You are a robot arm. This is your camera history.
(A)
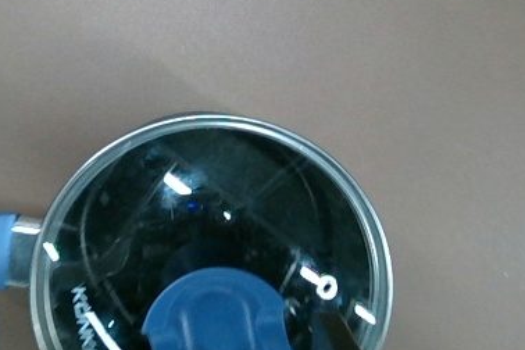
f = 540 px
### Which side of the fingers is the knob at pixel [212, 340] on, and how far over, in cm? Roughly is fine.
2 cm right

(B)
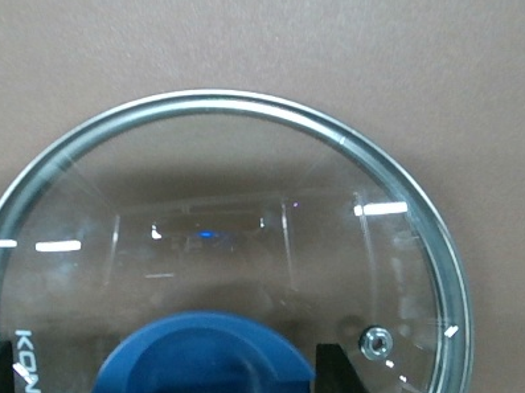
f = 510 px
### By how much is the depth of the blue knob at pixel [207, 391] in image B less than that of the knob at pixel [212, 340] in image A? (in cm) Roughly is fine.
7 cm

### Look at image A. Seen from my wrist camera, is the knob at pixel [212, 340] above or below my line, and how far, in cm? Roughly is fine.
3 cm down

